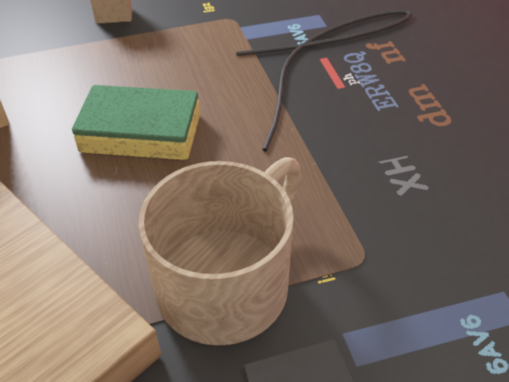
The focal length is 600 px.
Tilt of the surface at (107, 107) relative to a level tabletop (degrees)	0
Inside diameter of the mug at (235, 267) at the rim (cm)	7.9
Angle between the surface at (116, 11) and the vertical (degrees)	0
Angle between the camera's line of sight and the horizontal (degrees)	47
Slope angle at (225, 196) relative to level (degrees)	90
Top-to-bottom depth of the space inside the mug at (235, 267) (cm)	6.2
